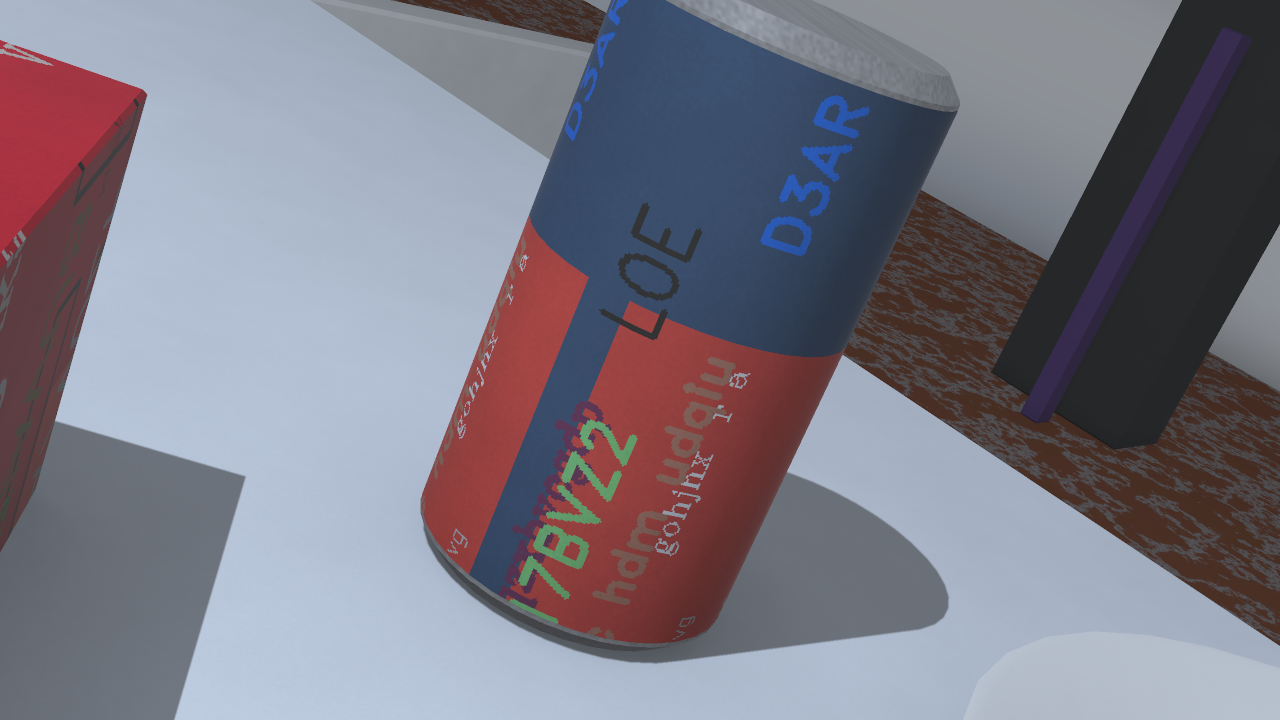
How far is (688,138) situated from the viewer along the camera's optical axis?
25.5cm

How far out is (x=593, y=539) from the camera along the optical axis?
0.912ft

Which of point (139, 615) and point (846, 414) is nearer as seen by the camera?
point (139, 615)

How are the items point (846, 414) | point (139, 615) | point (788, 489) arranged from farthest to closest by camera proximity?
point (846, 414) → point (788, 489) → point (139, 615)

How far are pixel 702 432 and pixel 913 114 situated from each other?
2.61 inches

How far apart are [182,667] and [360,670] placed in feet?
0.100

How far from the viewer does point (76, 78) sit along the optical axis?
233mm

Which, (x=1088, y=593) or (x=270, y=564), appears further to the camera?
(x=1088, y=593)

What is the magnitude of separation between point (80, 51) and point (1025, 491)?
0.341m

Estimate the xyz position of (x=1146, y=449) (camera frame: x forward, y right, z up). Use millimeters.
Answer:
(3334, 1109, -196)

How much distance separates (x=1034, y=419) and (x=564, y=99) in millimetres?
1935

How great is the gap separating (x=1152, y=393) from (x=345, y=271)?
9.916 ft

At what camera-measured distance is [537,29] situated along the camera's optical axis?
5193 mm

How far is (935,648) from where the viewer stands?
0.348 m

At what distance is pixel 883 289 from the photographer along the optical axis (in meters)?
3.734

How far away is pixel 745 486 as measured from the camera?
28.3 cm

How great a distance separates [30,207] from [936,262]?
418.1 cm

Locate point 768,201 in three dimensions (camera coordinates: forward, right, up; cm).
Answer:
(25.5, 2.2, 2.7)

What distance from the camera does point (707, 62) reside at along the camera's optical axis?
0.823 feet

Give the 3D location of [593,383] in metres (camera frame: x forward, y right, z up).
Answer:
(0.270, -0.008, -0.004)

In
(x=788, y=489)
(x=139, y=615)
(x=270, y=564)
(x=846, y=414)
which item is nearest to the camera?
(x=139, y=615)

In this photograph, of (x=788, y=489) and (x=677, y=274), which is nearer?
(x=677, y=274)

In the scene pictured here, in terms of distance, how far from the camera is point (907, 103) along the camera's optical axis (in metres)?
0.255
